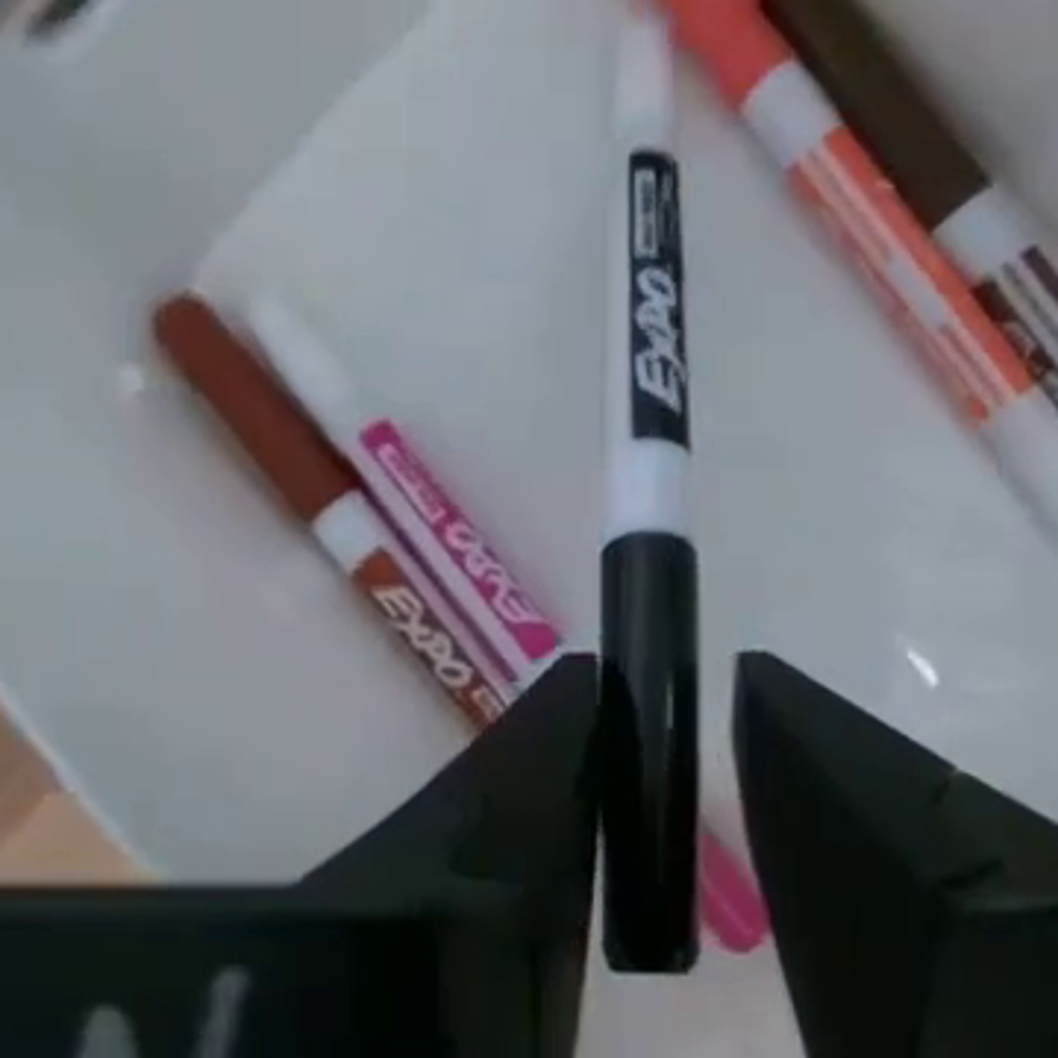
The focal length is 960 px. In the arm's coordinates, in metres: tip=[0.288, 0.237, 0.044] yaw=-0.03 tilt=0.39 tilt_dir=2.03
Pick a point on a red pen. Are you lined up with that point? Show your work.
Red pen: at (301, 483)
Spot straight below the gripper: (674, 703)
Error right in the picture ≈ -0.065 m
Error up in the picture ≈ 0.027 m
Picture right, in the arm's axes = (cos(yaw), sin(yaw)) = (cos(-0.03), sin(-0.03)) = (1.000, -0.030)
Picture up, in the arm's axes = (-sin(yaw), cos(yaw)) = (0.030, 1.000)
Move = error right × picture right + error up × picture up = -0.065 × (1.000, -0.030) + 0.027 × (0.030, 1.000) = (-0.064, 0.029) m
New position = tip + move = (0.288, 0.237) + (-0.064, 0.029) = (0.224, 0.266) m
Distance to move = √((-0.064)² + 0.029²) = 0.070 m
Lined up (within 0.02 m)? 0.070 ≥ 0.02, so no
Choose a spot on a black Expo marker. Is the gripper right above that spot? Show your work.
Black Expo marker: at (650, 559)
Spot straight below the gripper: (674, 703)
Error right in the picture ≈ -0.001 m
Error up in the picture ≈ 0.016 m
Picture right, in the arm's axes = (cos(yaw), sin(yaw)) = (cos(-0.03), sin(-0.03)) = (1.000, -0.030)
Picture up, in the arm's axes = (-sin(yaw), cos(yaw)) = (0.030, 1.000)
Move = error right × picture right + error up × picture up = -0.001 × (1.000, -0.030) + 0.016 × (0.030, 1.000) = (-0.001, 0.016) m
New position = tip + move = (0.288, 0.237) + (-0.001, 0.016) = (0.287, 0.253) m
Distance to move = √((-0.001)² + 0.016²) = 0.016 m
Lined up (within 0.02 m)? 0.016 < 0.02, so yes
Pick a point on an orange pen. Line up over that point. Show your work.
Orange pen: at (889, 265)
Spot straight below the gripper: (674, 703)
Error right in the picture ≈ 0.028 m
Error up in the picture ≈ 0.060 m
Picture right, in the arm's axes = (cos(yaw), sin(yaw)) = (cos(-0.03), sin(-0.03)) = (1.000, -0.030)
Picture up, in the arm's axes = (-sin(yaw), cos(yaw)) = (0.030, 1.000)
Move = error right × picture right + error up × picture up = 0.028 × (1.000, -0.030) + 0.060 × (0.030, 1.000) = (0.030, 0.059) m
New position = tip + move = (0.288, 0.237) + (0.030, 0.059) = (0.318, 0.296) m
Distance to move = √(0.030² + 0.059²) = 0.066 m
Already lined up (within 0.02 m)? 0.066 ≥ 0.02, so no
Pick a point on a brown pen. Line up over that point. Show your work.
Brown pen: at (1050, 295)
Spot straight below the gripper: (674, 703)
Error right in the picture ≈ 0.052 m
Error up in the picture ≈ 0.055 m
Picture right, in the arm's axes = (cos(yaw), sin(yaw)) = (cos(-0.03), sin(-0.03)) = (1.000, -0.030)
Picture up, in the arm's axes = (-sin(yaw), cos(yaw)) = (0.030, 1.000)
Move = error right × picture right + error up × picture up = 0.052 × (1.000, -0.030) + 0.055 × (0.030, 1.000) = (0.054, 0.053) m
New position = tip + move = (0.288, 0.237) + (0.054, 0.053) = (0.342, 0.290) m
Distance to move = √(0.054² + 0.053²) = 0.076 m
Already lined up (within 0.02 m)? 0.076 ≥ 0.02, so no
